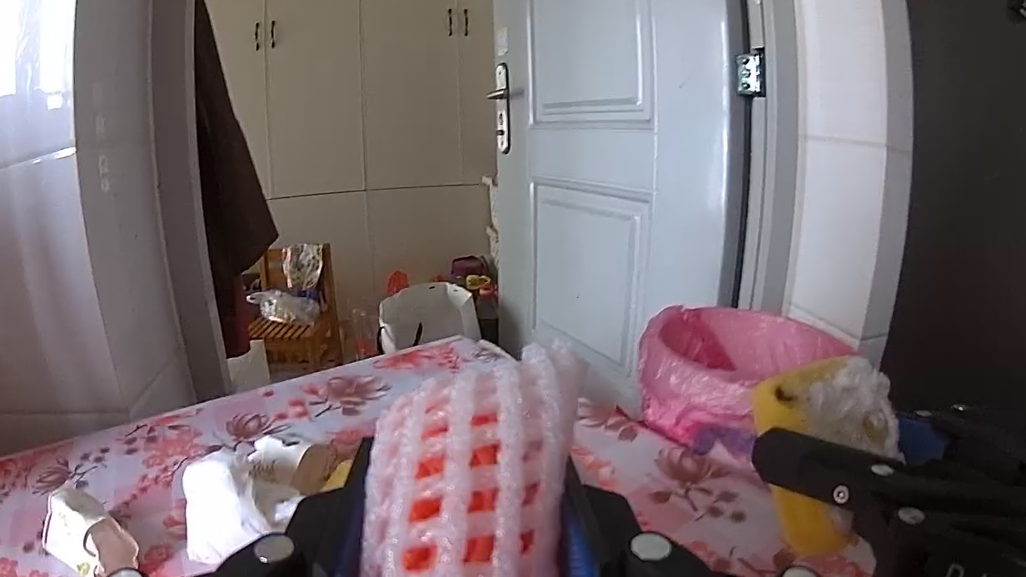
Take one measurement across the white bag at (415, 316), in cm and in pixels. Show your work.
Physical size ≈ 31.9 cm
Edge pixels: (380, 321), (473, 308)
Apparent size = √((473 − 380)² + (321 − 308)²) = 94 px
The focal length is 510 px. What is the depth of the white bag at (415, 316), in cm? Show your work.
Distance from the camera = focal length × physical size ÷ apparent size = 510 × 31.9 ÷ 94 = 173.1 cm
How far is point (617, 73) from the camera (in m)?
1.054
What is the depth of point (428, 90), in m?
2.080
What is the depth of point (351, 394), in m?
0.545
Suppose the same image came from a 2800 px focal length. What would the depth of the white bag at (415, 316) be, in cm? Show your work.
Distance from the camera = focal length × physical size ÷ apparent size = 2800 × 31.9 ÷ 94 = 950.2 cm
